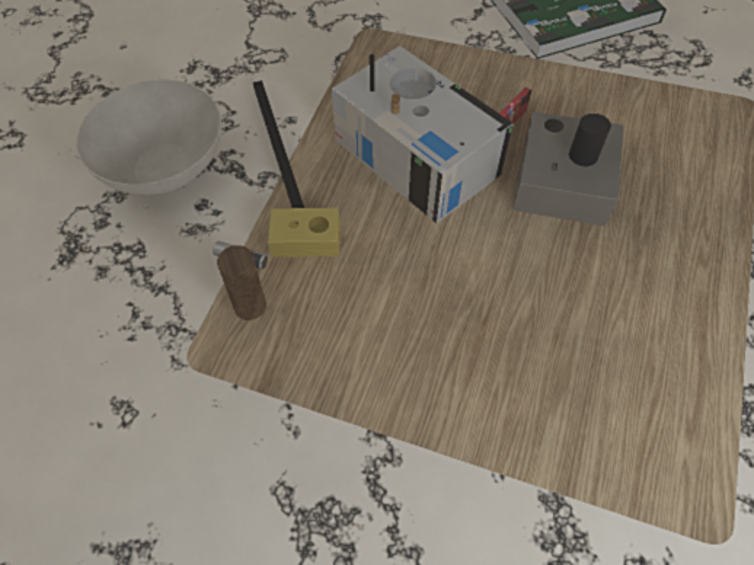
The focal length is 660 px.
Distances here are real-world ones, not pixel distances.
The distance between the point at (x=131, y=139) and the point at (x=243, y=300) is 25.5 cm.
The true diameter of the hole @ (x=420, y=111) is 1.5 cm.
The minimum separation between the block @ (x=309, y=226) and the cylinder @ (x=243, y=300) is 4.0 cm.
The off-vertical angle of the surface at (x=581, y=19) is 90 degrees.
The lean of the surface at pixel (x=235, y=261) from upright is 90 degrees.
